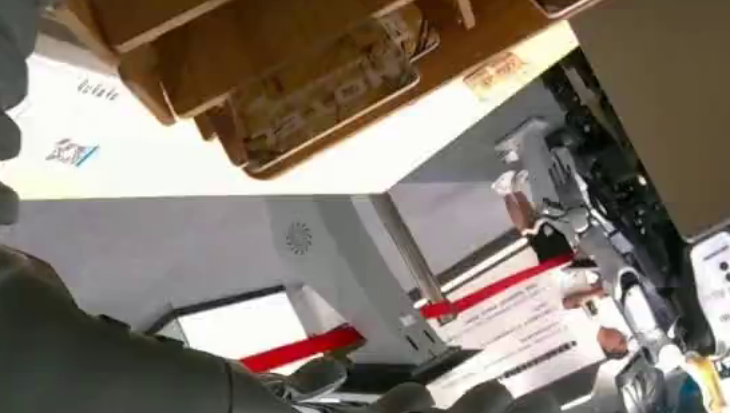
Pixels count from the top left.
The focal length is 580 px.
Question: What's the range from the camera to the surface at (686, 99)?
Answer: 13 in

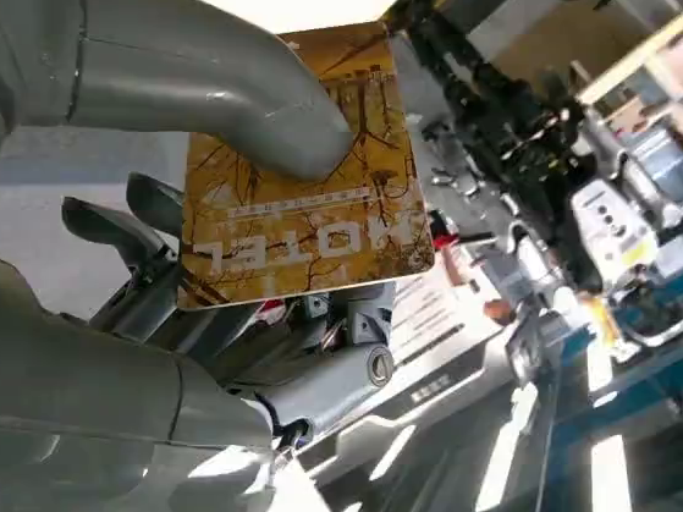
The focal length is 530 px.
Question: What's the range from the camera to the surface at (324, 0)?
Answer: 22 in

